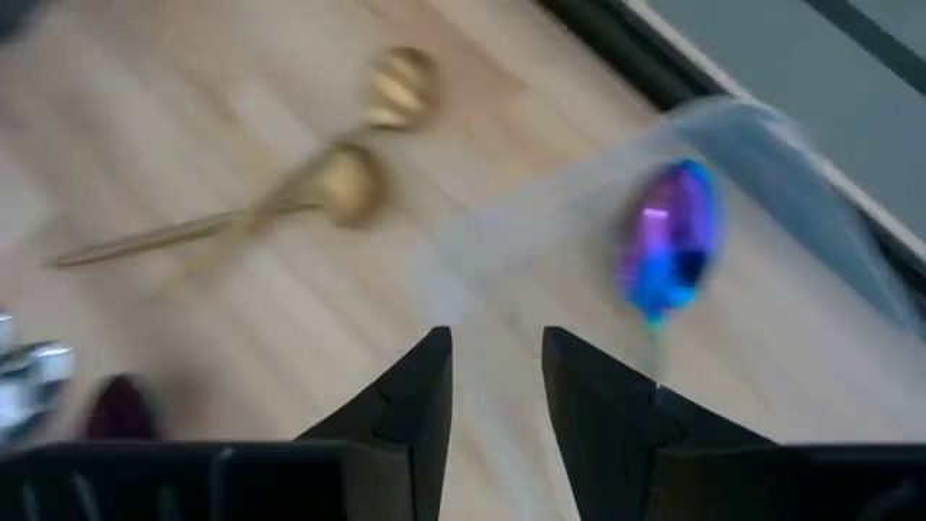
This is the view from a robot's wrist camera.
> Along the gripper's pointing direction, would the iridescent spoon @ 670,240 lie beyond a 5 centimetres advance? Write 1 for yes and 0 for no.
1
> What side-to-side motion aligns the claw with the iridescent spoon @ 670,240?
My estimate is 7.6 centimetres to the right.
